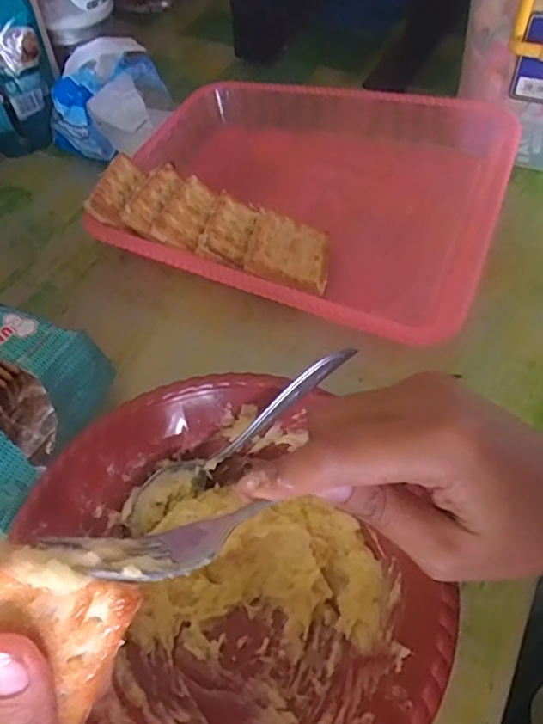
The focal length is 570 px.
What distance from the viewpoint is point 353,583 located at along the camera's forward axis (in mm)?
314

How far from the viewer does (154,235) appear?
45.5 centimetres

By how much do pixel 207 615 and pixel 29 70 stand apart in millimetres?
525

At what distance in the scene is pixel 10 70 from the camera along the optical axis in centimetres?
54.2

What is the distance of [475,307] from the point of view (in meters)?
0.447

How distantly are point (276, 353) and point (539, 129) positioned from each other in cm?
31.5

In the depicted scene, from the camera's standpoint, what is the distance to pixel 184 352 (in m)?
0.444

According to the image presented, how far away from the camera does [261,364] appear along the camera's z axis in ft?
1.425

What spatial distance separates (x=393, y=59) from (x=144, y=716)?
664 mm

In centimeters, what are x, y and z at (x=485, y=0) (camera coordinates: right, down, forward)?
(16.8, -28.4, 44.4)

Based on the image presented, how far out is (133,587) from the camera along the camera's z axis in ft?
0.586

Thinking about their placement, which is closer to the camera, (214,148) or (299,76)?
(214,148)

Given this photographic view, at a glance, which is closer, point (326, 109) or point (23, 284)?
point (23, 284)

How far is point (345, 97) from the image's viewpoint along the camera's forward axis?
1.738 ft

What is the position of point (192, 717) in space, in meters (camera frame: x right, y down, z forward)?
(-0.041, 0.184, 0.292)

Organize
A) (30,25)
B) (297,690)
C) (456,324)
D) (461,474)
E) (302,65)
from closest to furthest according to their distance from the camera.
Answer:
(461,474) → (297,690) → (456,324) → (30,25) → (302,65)

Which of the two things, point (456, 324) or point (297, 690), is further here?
point (456, 324)

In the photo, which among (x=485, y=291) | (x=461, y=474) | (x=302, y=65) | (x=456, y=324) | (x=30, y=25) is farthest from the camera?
(x=302, y=65)

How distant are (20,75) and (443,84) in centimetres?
43.3

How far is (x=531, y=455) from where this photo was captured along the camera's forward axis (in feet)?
0.716

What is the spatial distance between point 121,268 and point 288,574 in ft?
0.983

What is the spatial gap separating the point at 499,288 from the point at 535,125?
162 mm

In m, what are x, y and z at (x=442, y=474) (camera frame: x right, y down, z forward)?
(0.059, 0.039, 0.194)
